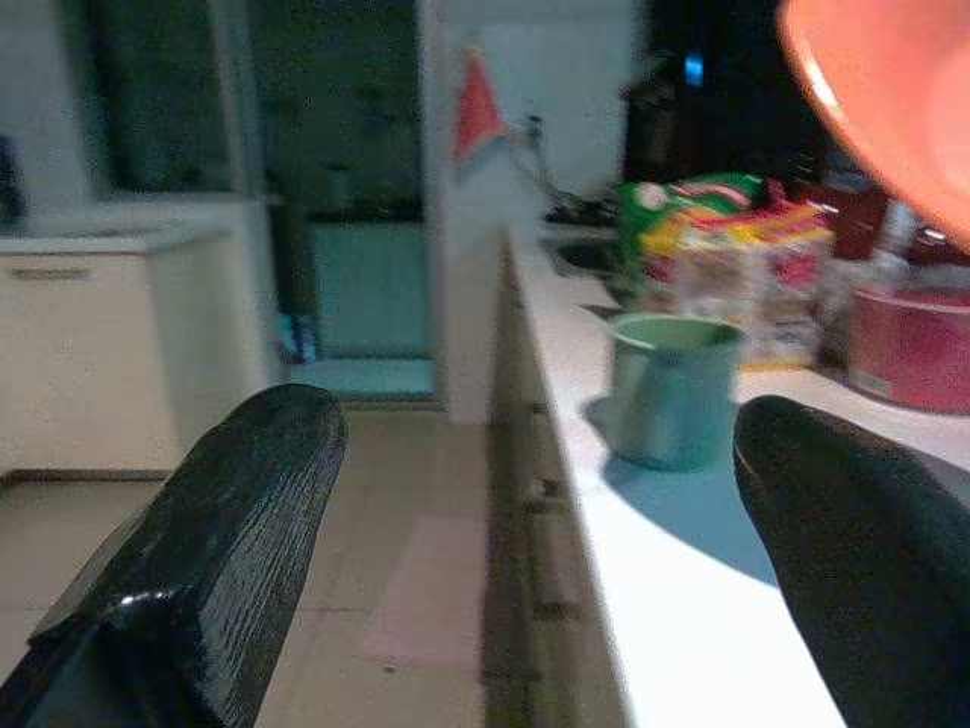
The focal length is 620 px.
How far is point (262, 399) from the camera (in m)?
0.09
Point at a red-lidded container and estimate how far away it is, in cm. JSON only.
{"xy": [911, 334], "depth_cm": 45.2}
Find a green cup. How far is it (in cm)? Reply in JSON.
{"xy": [675, 363], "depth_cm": 35.3}
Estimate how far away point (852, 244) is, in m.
0.54
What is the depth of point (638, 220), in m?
0.60
